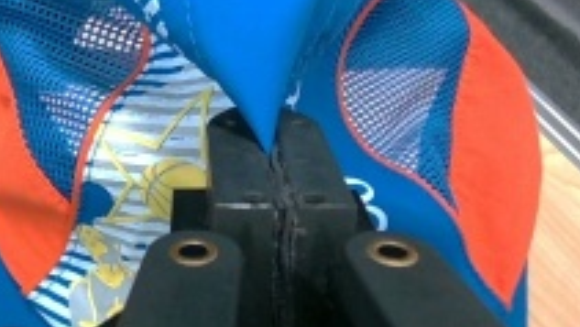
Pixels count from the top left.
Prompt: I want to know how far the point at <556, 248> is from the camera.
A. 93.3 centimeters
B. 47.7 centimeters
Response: B. 47.7 centimeters

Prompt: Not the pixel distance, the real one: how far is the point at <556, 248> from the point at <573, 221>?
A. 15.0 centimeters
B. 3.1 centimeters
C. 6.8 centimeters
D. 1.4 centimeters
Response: B. 3.1 centimeters

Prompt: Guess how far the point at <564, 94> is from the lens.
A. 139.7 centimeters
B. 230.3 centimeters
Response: A. 139.7 centimeters

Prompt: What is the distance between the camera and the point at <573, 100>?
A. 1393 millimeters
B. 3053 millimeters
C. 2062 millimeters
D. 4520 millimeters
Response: A. 1393 millimeters

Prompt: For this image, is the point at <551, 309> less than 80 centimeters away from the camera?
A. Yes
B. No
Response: A. Yes

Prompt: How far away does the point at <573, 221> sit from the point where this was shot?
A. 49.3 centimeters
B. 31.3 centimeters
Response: A. 49.3 centimeters

